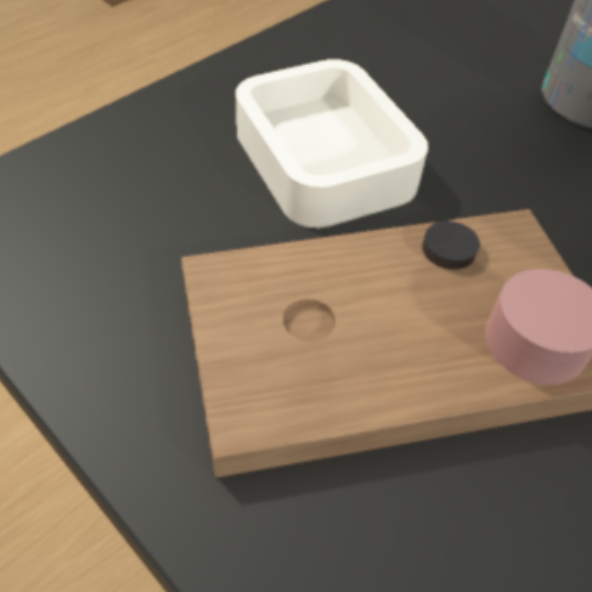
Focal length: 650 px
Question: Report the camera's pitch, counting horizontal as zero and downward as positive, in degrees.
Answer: 50°

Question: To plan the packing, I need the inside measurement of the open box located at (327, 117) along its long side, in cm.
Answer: 9 cm

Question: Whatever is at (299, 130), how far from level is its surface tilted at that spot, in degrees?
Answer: 0°

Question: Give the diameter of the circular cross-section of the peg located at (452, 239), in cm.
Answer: 3 cm

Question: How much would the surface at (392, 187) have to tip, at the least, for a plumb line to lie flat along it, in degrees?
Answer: 0°

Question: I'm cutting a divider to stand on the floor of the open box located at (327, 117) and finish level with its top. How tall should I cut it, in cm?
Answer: 2 cm

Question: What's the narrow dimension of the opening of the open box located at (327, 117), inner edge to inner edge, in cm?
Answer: 7 cm

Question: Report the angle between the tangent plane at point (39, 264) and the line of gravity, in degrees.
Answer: 90°

